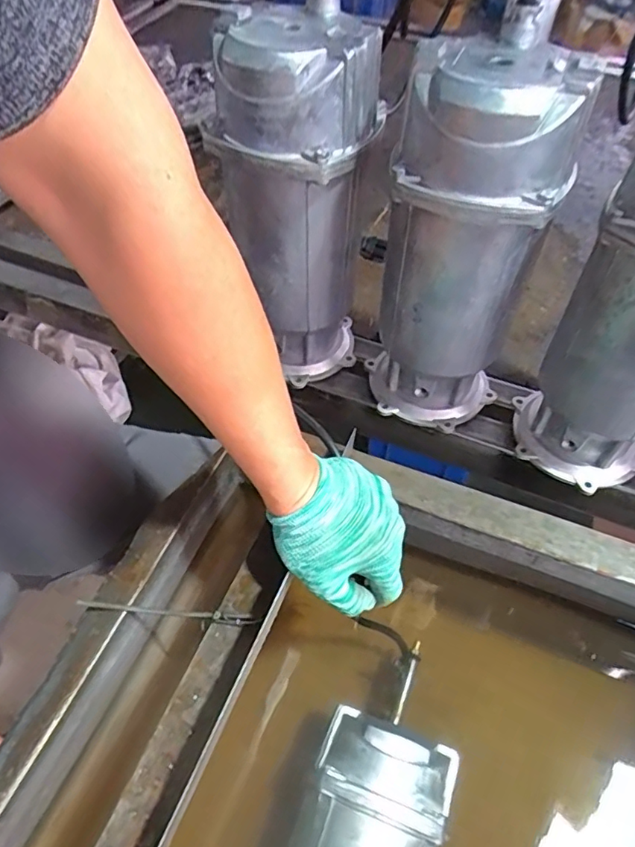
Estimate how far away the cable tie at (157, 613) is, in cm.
44.1
